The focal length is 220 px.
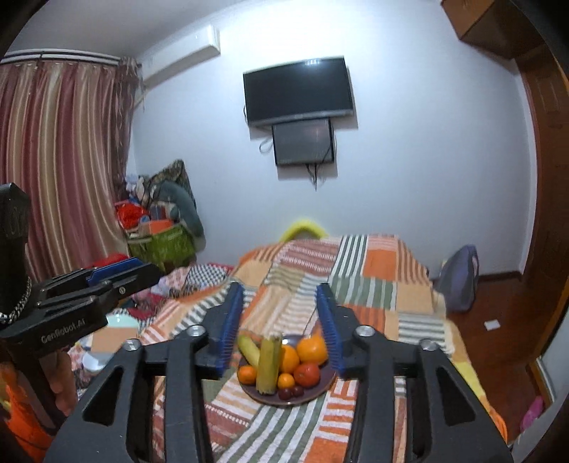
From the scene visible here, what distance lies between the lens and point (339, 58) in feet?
3.44

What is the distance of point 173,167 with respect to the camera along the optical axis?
161.3 centimetres

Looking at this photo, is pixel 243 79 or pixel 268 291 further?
pixel 243 79

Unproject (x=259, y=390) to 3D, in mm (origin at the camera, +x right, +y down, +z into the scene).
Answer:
(-33, 265, 309)

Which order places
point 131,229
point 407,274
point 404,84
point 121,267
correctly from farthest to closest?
point 131,229
point 404,84
point 407,274
point 121,267

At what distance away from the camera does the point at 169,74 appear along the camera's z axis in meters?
1.43

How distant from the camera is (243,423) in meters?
0.26

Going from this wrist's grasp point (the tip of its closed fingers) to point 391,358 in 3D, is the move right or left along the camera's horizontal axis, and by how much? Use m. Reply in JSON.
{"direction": "right", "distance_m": 0.038}

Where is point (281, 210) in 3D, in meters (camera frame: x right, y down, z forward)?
(0.019, -0.183, 1.578)

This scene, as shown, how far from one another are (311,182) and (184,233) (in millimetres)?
1088

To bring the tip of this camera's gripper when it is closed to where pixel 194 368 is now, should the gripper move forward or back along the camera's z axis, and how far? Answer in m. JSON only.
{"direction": "back", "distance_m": 0.072}

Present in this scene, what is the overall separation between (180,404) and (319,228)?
1.52 metres

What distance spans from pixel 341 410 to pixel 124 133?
243.0 cm

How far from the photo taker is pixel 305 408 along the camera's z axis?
27.9 cm

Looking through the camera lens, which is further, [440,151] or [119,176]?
[119,176]

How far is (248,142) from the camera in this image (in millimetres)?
1485

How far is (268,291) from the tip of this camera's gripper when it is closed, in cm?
53.2

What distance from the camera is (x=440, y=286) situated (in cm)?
121.8

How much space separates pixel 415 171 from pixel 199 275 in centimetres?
146.8

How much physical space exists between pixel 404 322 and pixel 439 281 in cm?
120.6

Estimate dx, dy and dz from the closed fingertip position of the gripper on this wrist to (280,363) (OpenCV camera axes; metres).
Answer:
(0.003, 0.187, 0.211)

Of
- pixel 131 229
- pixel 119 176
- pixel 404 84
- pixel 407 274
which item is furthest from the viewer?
pixel 119 176

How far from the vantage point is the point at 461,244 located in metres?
1.23

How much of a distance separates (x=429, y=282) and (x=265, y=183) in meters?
1.25

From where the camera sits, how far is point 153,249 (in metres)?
1.46

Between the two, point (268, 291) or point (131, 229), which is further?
point (131, 229)

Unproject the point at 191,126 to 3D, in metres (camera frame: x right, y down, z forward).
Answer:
(-0.720, -0.909, 1.561)
